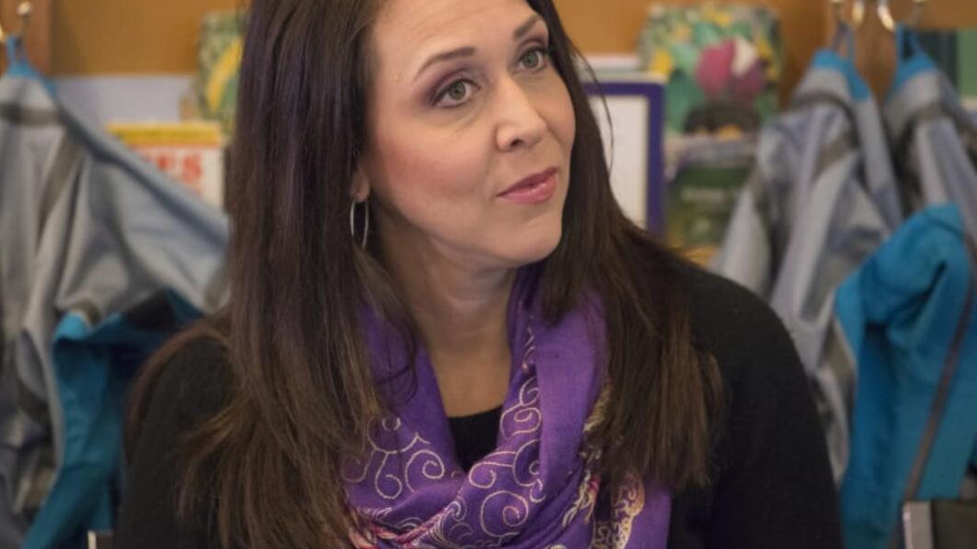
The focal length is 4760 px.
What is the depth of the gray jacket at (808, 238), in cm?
393.5
